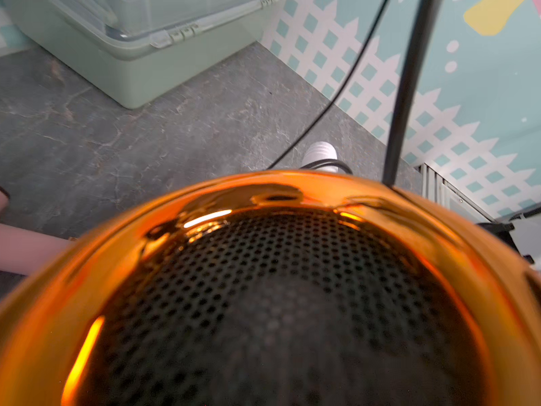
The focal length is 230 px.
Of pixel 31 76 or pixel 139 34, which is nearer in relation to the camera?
pixel 139 34

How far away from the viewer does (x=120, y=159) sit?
0.313 meters

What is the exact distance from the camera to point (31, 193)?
10.32 inches

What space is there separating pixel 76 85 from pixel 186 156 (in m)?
0.174

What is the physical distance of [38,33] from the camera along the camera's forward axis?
317 millimetres

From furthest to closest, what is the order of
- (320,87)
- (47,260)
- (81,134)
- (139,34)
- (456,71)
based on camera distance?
(320,87)
(456,71)
(81,134)
(139,34)
(47,260)

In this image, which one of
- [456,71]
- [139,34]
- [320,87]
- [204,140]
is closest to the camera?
[139,34]

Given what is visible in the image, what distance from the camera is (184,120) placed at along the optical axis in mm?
379

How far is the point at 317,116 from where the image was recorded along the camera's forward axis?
1.742ft

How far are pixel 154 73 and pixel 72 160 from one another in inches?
5.78

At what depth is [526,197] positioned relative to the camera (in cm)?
55.5

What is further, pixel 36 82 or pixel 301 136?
pixel 301 136

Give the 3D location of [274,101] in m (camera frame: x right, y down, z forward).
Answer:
(0.011, -0.209, 0.493)

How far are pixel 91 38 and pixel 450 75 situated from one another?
640mm

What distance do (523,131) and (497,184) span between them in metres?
0.149

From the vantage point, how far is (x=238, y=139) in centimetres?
40.6

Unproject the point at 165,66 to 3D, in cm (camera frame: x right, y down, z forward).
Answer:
(-14.8, -18.2, 32.8)

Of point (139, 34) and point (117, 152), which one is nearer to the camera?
point (139, 34)

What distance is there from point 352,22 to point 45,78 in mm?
568

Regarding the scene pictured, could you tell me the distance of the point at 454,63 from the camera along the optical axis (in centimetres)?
45.3

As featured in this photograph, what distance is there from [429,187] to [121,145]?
0.683m

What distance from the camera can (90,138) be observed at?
0.311 metres

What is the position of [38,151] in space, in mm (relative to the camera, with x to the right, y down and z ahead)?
(-270, -57, 283)
